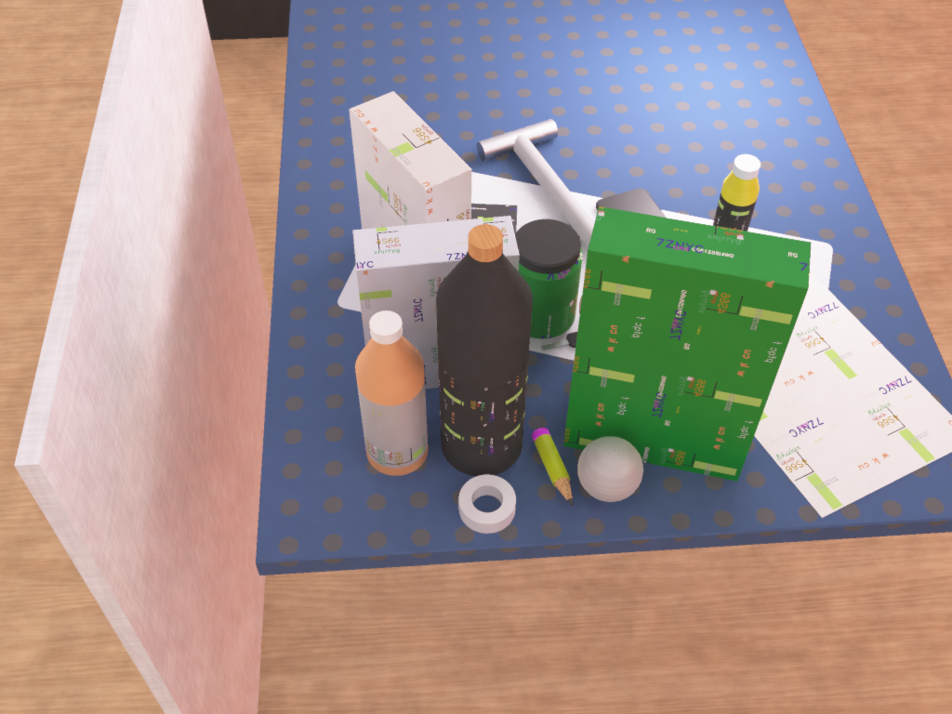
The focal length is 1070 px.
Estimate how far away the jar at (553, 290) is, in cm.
124.2
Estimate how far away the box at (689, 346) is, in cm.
96.6
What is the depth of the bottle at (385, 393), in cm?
103.8
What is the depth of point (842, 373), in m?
1.212
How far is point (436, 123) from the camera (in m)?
1.485
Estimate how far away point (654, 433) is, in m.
1.091
